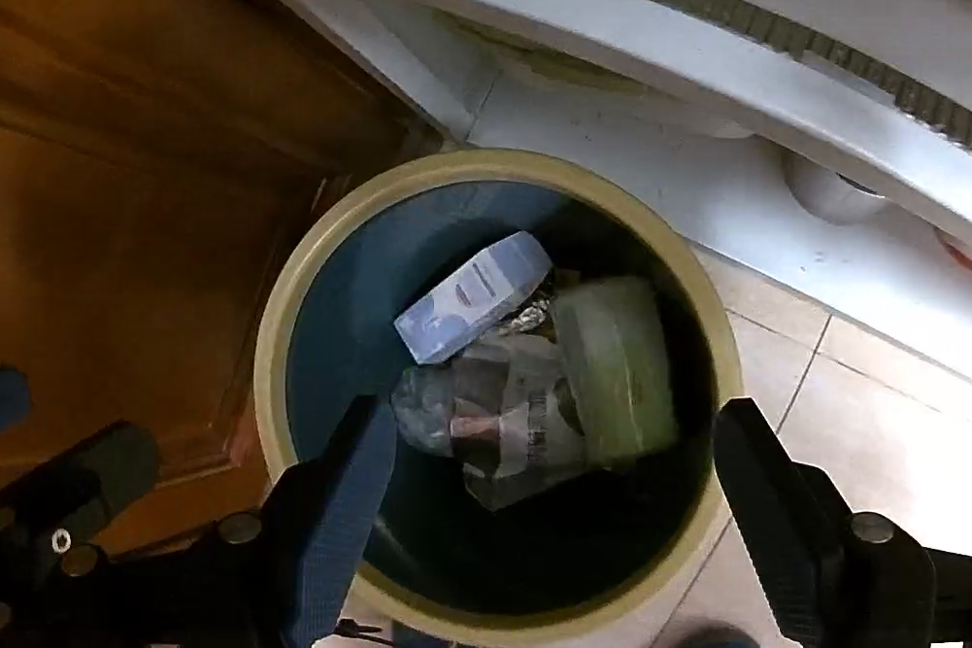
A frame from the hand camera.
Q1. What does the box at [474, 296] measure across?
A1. 4.7 cm, roughly.

